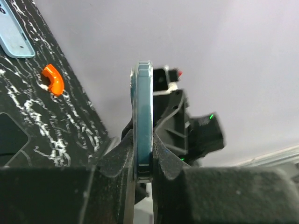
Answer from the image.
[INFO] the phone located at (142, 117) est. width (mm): 11
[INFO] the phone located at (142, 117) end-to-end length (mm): 72
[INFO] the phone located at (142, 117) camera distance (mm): 107
